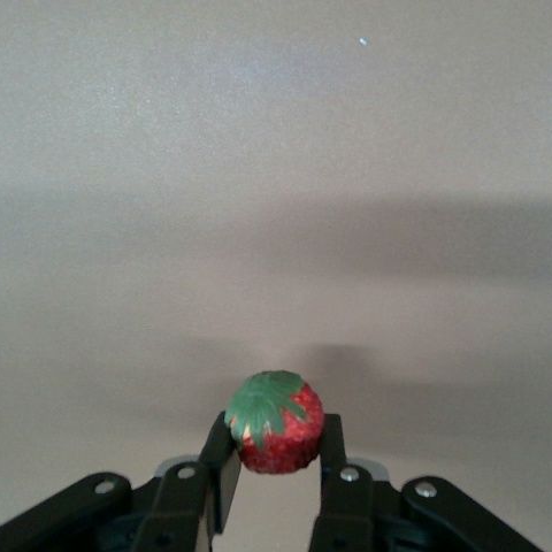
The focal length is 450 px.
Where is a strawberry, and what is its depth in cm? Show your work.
Pixel: (274, 416)
Opposite edges: (257, 373), (297, 469)
Size in the image = √((297 - 257)² + (469 - 373)²) = 104 px
True size ≈ 3.2 cm
Distance from the camera = focal length × true size / size in the image = 450 × 3.2 / 104 = 13.8 cm
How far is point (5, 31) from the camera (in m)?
0.170
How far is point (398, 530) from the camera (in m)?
0.105
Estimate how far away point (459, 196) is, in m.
0.169
